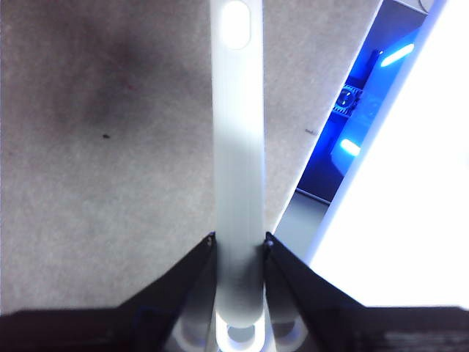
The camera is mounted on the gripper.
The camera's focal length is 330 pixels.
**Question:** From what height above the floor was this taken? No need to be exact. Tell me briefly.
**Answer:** The camera is at 26 cm.

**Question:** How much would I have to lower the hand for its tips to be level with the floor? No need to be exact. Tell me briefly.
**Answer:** The drop is 13 cm.

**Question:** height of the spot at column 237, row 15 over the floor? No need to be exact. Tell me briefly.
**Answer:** Its height is 14 cm.

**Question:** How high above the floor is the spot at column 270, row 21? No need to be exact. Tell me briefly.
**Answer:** It's 0 cm up.

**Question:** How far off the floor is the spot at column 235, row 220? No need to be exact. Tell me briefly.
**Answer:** Its height is 15 cm.

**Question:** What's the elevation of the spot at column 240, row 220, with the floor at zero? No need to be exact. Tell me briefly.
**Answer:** It's 15 cm up.

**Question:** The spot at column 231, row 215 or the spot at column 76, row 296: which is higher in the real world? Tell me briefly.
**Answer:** It's the spot at column 231, row 215.

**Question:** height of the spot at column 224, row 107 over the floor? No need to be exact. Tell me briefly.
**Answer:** It's 14 cm up.

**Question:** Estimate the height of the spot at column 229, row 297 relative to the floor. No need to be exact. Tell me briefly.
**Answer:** It's 15 cm up.

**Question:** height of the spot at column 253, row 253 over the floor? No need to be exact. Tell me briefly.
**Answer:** It's 15 cm up.

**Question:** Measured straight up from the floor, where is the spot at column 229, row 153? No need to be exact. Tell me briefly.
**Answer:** It's 15 cm up.

